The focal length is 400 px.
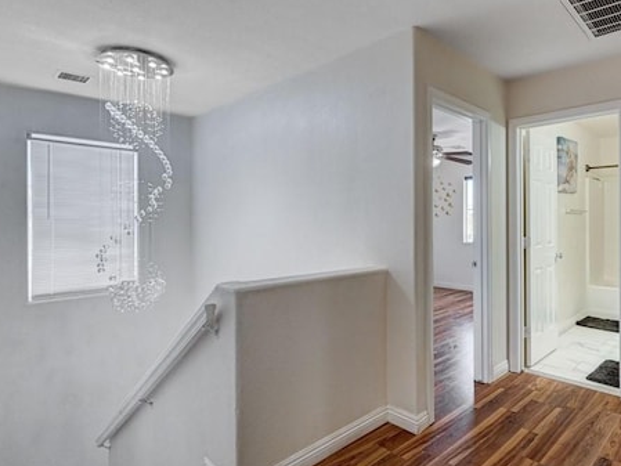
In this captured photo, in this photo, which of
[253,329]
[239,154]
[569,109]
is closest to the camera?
[253,329]

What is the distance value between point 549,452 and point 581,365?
5.18ft

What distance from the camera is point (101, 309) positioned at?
439 cm

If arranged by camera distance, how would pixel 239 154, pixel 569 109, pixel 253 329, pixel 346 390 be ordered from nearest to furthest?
pixel 253 329 < pixel 346 390 < pixel 569 109 < pixel 239 154

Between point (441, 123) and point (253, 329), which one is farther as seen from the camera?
point (441, 123)

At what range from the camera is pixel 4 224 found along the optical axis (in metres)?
3.90

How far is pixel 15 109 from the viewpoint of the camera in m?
3.92

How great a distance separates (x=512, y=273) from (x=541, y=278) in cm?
48

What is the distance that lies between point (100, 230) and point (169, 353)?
8.01ft

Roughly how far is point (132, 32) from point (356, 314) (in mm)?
2333

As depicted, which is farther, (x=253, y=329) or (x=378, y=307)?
(x=378, y=307)

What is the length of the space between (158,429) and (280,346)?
1200 millimetres

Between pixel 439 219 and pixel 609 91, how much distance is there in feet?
16.7

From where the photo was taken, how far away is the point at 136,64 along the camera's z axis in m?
3.17

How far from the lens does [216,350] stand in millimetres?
2148

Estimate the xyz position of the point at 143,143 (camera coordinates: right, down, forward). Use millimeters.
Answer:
(-1814, -996, 4659)

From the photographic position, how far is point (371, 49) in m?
2.72

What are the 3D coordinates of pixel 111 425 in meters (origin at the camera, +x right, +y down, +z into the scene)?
(-1.51, 1.48, 3.35)

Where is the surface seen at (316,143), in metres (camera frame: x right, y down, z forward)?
(0.06, -0.72, 3.21)

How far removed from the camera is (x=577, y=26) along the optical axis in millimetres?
2306

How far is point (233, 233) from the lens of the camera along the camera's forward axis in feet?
14.3

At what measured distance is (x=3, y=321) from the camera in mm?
3909

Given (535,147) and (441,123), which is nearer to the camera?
(535,147)
